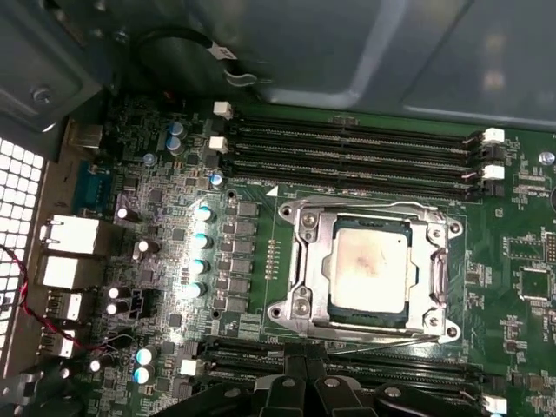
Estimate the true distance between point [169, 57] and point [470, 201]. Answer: About 17.9 cm.
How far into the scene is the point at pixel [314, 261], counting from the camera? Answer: About 18.3 cm.
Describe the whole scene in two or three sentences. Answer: The inside of a computer case is seen from above, with a green motherboard holding a processor in a metal socket frame. Long dark memory slots run above and below the processor, and metal connector ports line the left side near a twisted red and black wire. Dark gripper parts reach in from the bottom edge, and the grey metal wall of the case spans the top.
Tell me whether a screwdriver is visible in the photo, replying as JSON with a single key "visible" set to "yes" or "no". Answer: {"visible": "no"}
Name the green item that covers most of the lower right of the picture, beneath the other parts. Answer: A circuit board
